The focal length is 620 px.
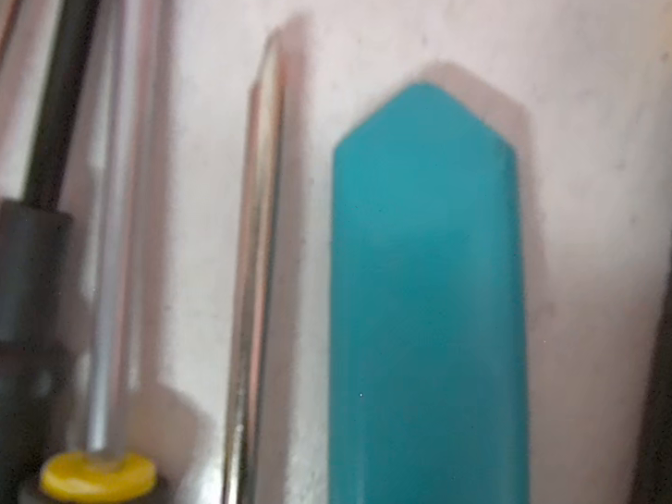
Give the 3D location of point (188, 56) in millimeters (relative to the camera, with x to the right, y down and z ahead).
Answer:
(-19, -24, 90)

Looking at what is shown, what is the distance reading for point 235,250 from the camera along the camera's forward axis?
0.091 m

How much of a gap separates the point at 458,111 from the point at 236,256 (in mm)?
36

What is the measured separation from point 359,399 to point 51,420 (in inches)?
1.79

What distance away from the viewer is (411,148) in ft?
0.255

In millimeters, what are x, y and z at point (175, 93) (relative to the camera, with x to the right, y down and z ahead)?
(-21, -19, 91)

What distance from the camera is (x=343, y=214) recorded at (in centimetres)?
7.9

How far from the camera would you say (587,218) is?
0.266 feet

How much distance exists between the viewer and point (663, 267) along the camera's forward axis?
0.260 feet

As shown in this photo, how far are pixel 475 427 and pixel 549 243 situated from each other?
26 mm

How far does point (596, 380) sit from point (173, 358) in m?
0.061

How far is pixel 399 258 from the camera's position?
7.7 centimetres

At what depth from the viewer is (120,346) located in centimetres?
9.0

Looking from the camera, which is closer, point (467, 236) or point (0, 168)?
point (467, 236)

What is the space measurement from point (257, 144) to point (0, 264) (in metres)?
0.036

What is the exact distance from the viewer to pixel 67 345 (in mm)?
94

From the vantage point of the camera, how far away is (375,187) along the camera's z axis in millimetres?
78

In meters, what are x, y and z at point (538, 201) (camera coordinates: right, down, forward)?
(0.027, -0.006, 0.082)
